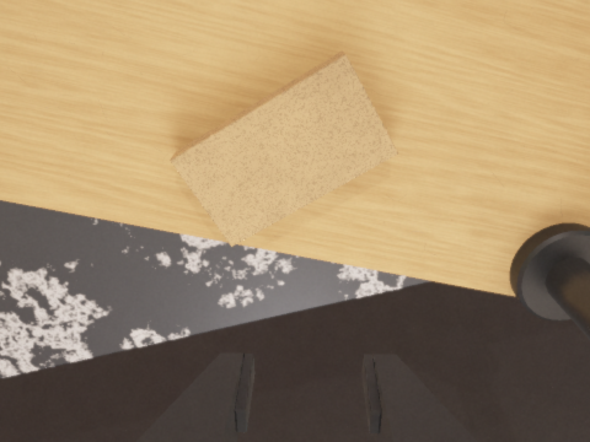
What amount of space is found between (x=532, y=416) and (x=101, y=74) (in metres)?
0.715

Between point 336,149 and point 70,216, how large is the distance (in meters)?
0.229

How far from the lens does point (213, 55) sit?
0.399m

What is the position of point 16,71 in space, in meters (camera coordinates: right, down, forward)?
(-0.207, -0.111, 0.401)

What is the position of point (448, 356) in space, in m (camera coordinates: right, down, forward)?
(0.264, 0.234, 0.911)

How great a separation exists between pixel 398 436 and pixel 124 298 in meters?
0.423

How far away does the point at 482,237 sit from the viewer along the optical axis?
46.2cm

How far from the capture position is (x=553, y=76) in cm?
41.0

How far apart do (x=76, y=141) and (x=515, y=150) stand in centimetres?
35.3

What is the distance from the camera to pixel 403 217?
0.453 m

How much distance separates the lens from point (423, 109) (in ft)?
1.370

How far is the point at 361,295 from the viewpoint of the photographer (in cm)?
48.2

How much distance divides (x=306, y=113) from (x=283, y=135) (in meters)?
0.024

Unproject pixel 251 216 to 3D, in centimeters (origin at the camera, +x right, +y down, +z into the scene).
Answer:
(-3.4, -0.3, 41.9)

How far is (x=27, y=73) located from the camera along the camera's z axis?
0.401m

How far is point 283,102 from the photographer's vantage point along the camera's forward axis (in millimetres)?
385

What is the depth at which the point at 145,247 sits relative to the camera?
1.507 ft

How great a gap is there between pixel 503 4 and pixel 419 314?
0.742 meters
